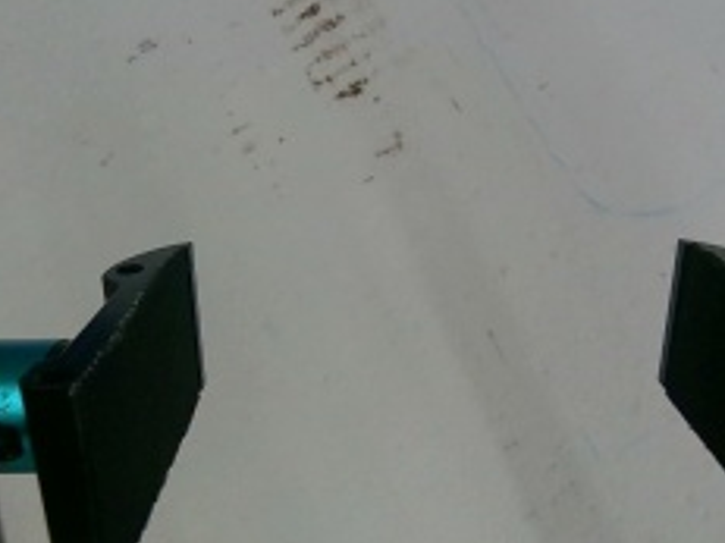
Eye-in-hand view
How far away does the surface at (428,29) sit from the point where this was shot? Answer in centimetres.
31.0

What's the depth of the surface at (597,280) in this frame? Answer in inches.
11.2

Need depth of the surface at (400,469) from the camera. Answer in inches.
11.0

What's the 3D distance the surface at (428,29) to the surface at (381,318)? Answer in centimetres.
13.5

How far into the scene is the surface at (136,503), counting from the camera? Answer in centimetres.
7.9

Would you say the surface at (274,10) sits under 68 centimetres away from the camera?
Yep.

